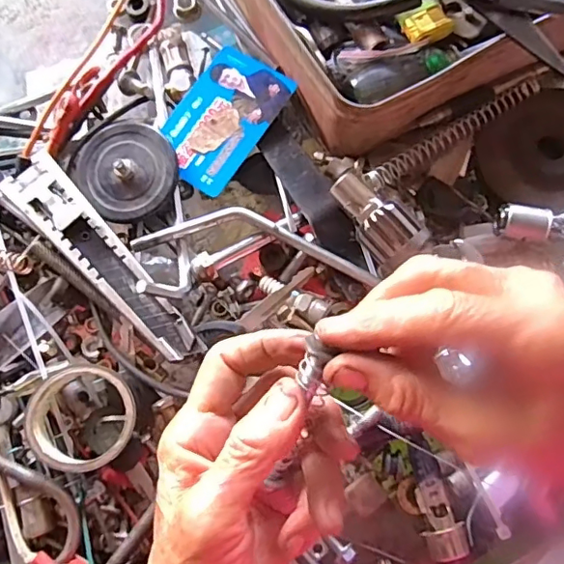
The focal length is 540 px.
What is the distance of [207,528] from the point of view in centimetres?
19.1

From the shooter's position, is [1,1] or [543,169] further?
[1,1]

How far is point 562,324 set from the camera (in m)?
0.178

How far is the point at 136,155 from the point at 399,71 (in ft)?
0.499

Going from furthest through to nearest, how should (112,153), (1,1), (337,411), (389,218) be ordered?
(1,1), (112,153), (389,218), (337,411)

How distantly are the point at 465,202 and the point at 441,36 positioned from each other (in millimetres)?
92

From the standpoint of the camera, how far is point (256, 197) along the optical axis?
32.6cm

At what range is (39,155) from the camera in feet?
1.009

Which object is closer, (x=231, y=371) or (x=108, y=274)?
(x=231, y=371)

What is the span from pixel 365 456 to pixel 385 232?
4.64 inches

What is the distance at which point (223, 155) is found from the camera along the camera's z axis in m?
0.311

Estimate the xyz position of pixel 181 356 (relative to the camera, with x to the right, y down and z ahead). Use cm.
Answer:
(-5.2, 3.8, 27.7)

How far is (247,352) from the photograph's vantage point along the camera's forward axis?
233mm

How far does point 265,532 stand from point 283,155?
200 mm

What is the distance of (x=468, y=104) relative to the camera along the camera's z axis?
31.7 centimetres

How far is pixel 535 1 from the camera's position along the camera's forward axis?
270mm

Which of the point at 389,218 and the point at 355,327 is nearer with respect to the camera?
the point at 355,327

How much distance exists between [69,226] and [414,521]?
242 mm

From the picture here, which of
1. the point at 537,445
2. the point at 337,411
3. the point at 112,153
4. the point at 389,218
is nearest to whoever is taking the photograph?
the point at 537,445

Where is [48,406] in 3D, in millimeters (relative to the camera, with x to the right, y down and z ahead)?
(-122, 65, 280)

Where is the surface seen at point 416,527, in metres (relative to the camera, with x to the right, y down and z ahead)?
(0.071, 0.130, 0.284)

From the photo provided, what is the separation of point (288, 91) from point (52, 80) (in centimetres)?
15.6

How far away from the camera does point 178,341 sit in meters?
0.280
